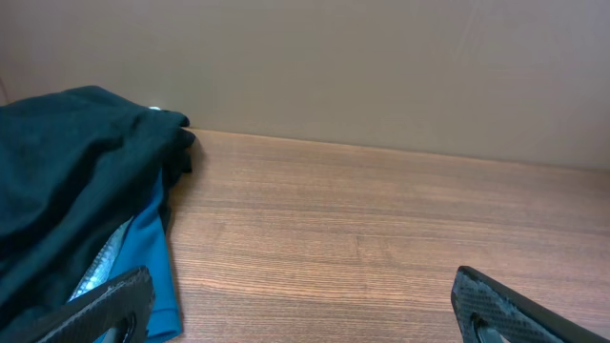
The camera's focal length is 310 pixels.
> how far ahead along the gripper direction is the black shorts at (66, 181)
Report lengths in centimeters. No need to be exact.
about 18 cm
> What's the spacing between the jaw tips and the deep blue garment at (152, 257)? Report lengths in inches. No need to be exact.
about 10 in
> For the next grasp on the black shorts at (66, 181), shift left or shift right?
left
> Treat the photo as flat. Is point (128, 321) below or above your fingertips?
below
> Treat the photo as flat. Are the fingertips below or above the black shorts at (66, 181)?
below
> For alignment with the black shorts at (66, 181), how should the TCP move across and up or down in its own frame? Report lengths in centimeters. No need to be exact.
left: 22 cm, down: 6 cm
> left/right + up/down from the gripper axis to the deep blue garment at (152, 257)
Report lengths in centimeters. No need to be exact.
left: 15 cm, down: 13 cm
